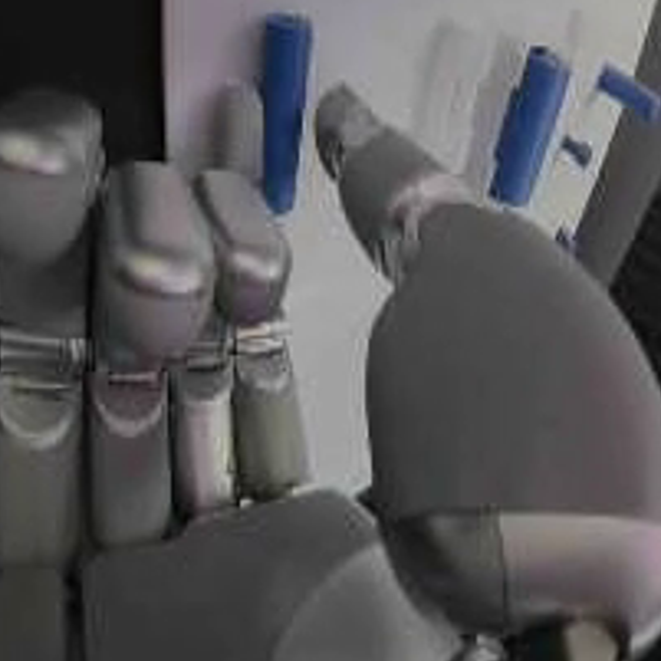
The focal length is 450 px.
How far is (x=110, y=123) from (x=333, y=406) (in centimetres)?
18.0

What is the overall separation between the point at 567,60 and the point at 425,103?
0.376 ft

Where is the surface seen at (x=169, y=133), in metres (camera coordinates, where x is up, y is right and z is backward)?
(0.044, -0.046, -0.114)

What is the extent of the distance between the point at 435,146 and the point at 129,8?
0.433 ft

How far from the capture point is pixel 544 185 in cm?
26.9

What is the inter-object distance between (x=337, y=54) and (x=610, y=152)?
35.8cm

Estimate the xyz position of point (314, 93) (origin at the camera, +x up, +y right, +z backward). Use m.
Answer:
(0.061, -0.005, -0.134)

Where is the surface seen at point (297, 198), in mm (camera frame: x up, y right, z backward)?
(38, -12, -155)

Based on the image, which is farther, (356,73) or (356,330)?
(356,330)

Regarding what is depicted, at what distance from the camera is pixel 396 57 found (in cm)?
14.4

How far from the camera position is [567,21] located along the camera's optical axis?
19.3 cm

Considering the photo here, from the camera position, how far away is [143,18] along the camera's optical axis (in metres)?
0.096

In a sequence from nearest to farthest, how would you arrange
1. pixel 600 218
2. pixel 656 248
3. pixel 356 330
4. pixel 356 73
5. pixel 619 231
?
pixel 356 73
pixel 356 330
pixel 600 218
pixel 619 231
pixel 656 248

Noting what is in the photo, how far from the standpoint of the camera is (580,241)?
0.441 metres

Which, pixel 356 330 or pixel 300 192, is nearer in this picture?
pixel 300 192

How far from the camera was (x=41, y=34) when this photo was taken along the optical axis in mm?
83

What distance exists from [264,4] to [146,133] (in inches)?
1.79

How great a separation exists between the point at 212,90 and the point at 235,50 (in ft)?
0.037

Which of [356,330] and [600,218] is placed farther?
[600,218]

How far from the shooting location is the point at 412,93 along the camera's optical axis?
0.159 m

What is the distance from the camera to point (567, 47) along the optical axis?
204mm

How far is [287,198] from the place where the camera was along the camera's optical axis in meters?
0.136

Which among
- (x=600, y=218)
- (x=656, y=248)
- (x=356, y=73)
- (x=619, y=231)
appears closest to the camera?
(x=356, y=73)
